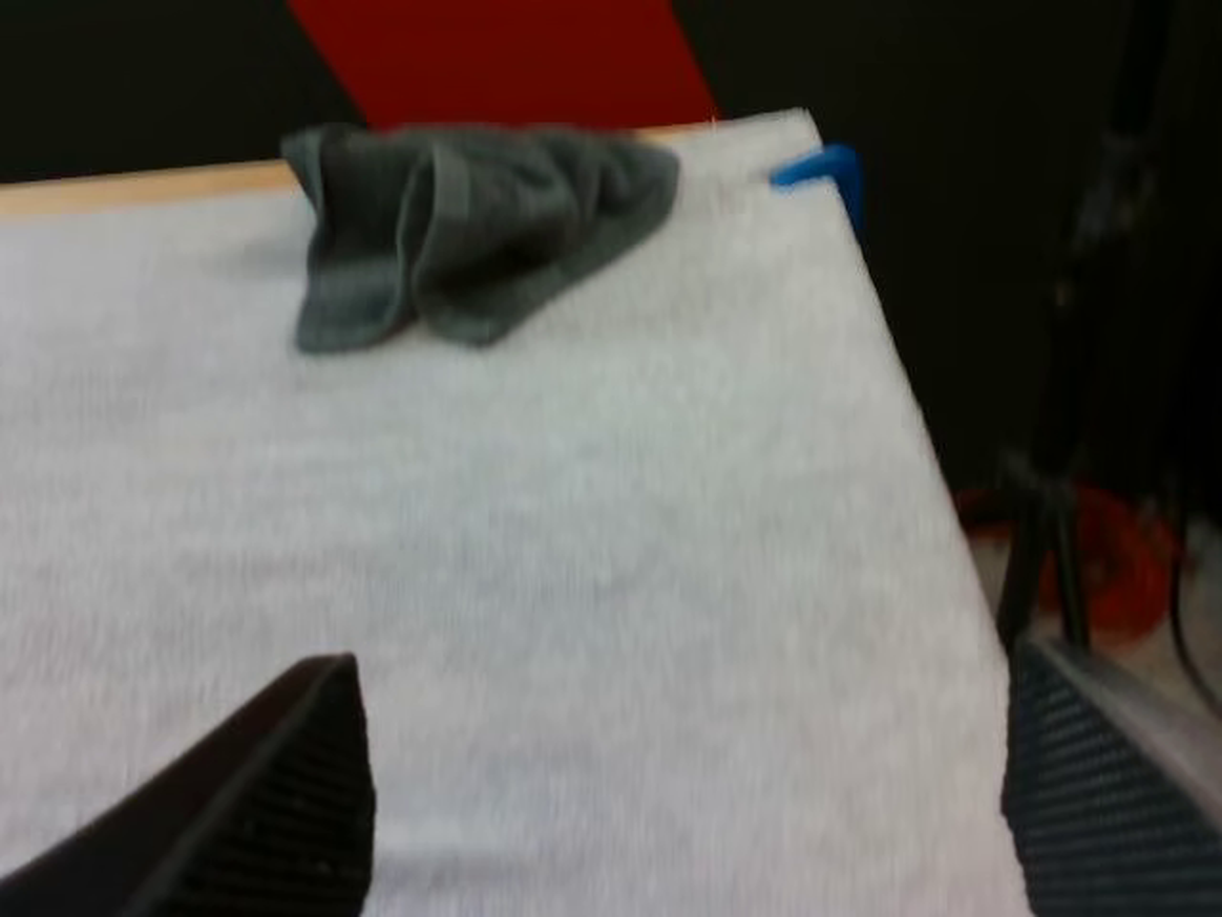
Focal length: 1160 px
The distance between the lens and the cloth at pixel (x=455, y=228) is 576 mm.
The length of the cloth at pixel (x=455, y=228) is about 190 mm.
